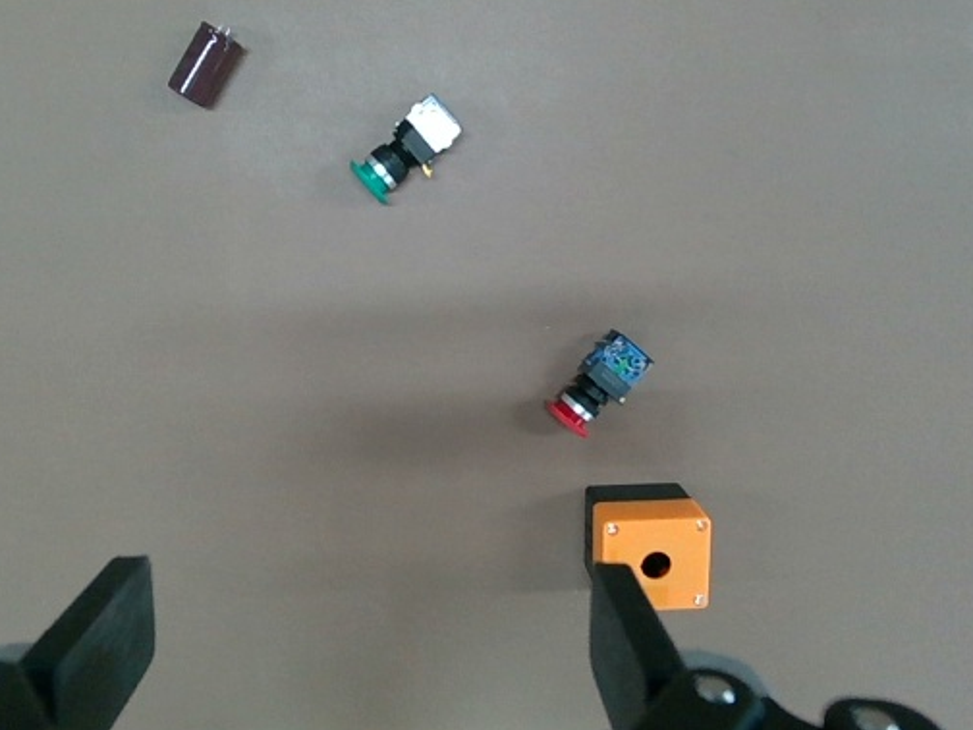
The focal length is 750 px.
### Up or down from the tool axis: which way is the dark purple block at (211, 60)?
For pointing at the dark purple block at (211, 60), the required vertical shift in the end effector's frame is up.

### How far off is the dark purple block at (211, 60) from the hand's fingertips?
The dark purple block at (211, 60) is 436 mm away.

